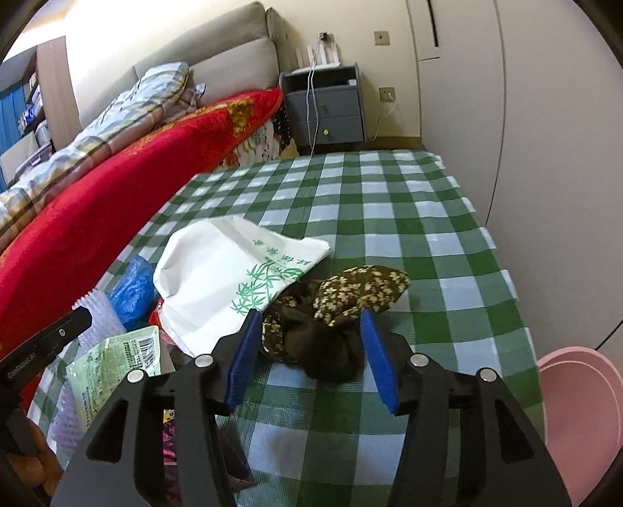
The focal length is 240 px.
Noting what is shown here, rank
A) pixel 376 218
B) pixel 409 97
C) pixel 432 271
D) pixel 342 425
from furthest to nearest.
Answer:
pixel 409 97
pixel 376 218
pixel 432 271
pixel 342 425

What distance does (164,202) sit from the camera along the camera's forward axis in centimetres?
38.5

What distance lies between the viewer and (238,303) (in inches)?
5.53

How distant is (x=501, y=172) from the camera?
407 mm

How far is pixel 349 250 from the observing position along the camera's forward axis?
21.7 centimetres

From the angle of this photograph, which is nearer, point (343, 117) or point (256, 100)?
point (256, 100)

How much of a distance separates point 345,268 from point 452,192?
179 mm

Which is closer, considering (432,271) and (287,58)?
(432,271)

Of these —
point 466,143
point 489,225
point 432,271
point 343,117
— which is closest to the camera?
point 432,271

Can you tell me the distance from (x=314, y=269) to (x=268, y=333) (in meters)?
0.086

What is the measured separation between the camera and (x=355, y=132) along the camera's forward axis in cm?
95.4

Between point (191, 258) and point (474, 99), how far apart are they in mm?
738

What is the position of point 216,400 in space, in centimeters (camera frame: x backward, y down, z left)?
(-6.0, 4.5, 2.9)

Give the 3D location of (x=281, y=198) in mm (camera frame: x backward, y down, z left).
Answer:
(-317, -73, 40)

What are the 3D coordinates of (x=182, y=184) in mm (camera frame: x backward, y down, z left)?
(-431, -140, 261)

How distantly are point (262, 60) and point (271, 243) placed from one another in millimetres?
1093

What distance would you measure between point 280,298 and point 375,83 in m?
1.369

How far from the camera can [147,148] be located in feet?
1.221

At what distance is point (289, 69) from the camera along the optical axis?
97.9 centimetres

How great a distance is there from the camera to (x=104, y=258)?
0.860 ft

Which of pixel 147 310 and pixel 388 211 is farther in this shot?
pixel 388 211

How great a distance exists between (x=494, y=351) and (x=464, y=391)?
0.307ft

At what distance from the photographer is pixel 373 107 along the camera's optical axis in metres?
1.152
